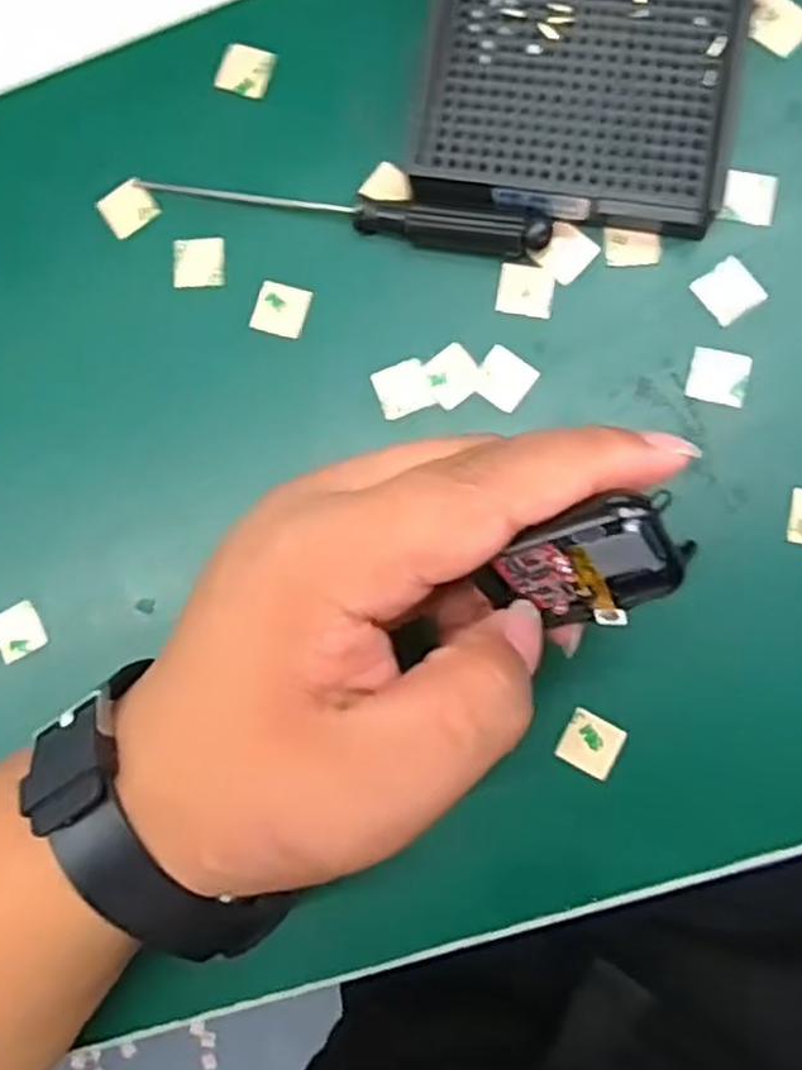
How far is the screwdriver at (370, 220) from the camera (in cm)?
26.4
